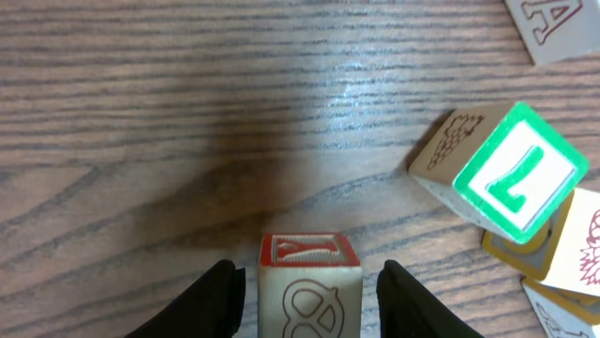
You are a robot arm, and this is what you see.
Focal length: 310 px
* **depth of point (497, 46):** 0.109 meters
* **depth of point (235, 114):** 0.107 meters
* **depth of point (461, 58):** 0.109 meters
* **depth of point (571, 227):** 0.086 meters
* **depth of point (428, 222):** 0.115 meters
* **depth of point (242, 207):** 0.111 meters
